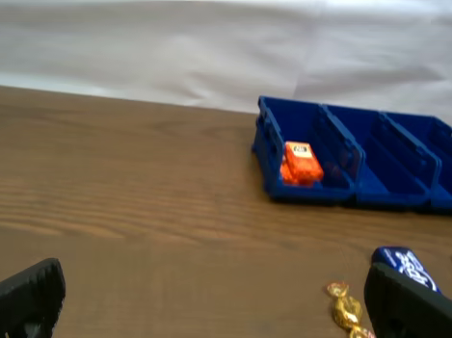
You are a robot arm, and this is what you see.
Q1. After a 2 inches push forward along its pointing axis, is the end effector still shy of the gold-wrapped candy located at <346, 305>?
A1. Yes

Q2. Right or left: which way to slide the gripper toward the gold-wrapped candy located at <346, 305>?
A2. Right

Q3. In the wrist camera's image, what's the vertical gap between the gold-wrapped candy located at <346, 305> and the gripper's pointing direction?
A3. 6.5 inches down

